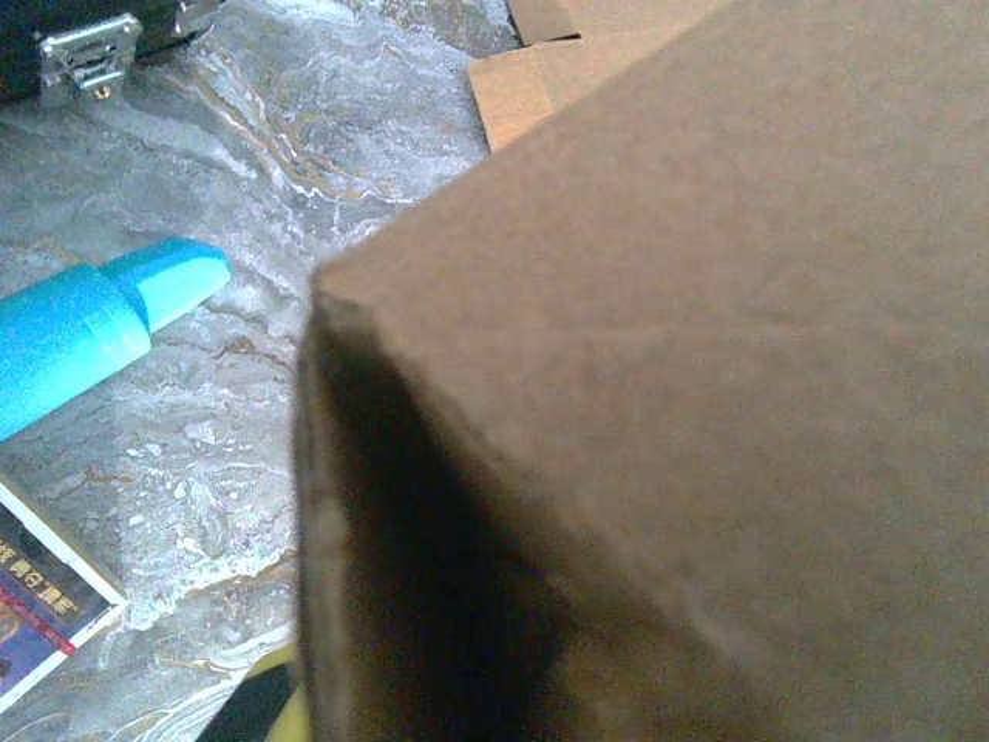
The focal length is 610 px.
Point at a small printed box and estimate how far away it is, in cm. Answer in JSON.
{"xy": [59, 599], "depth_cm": 17.4}
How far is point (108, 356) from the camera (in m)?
0.177
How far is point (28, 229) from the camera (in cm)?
18.7
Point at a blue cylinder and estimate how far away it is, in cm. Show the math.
Location: (73, 328)
Opposite edges: (65, 270), (123, 365)
Size in the image = √((123 - 65)² + (365 - 270)²) = 111 px
Real size ≈ 3.1 cm
Distance = focal length · real size / size in the image = 610 · 3.1 / 111 = 17.0 cm
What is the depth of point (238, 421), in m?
0.224
